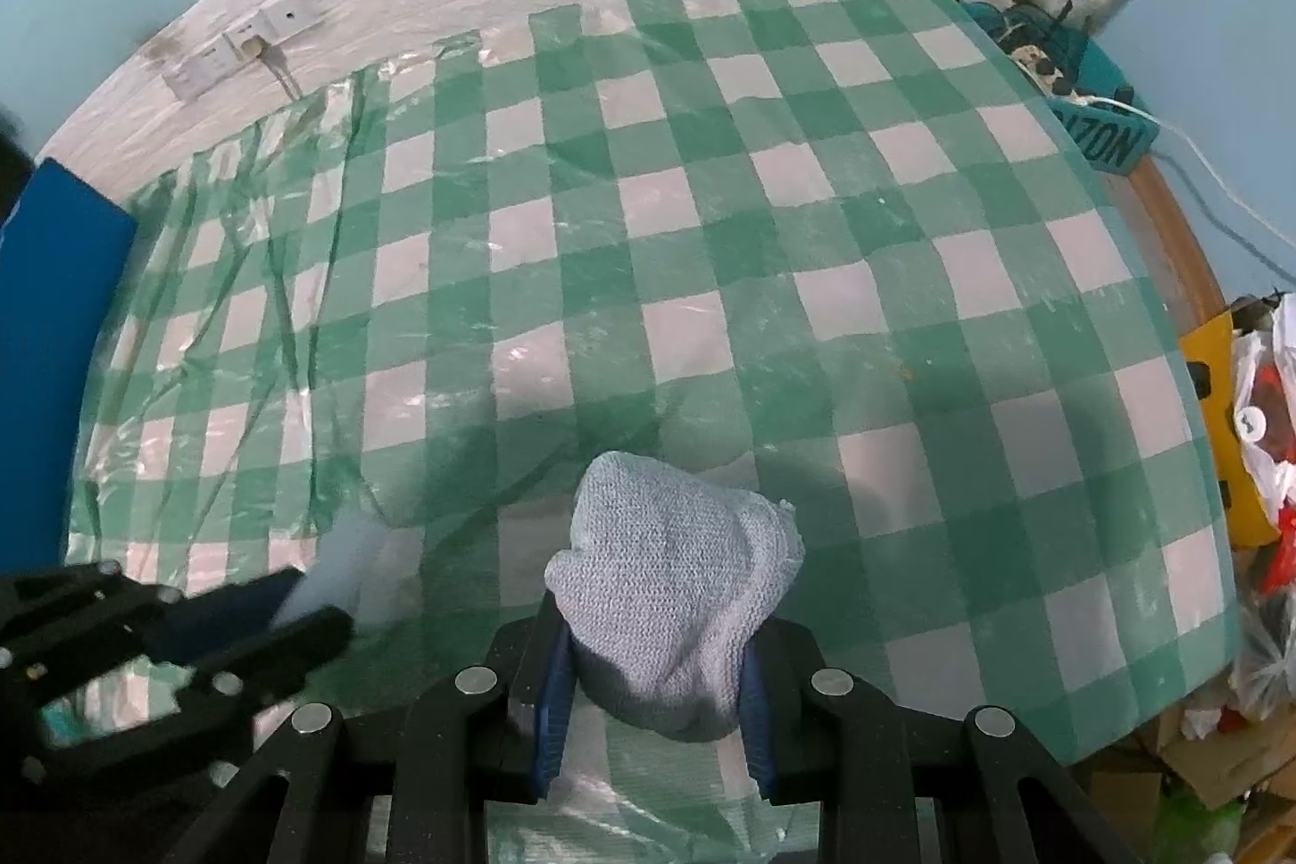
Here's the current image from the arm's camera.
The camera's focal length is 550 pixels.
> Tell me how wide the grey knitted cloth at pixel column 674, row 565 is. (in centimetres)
3.8
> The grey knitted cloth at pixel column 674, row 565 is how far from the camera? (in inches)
3.7
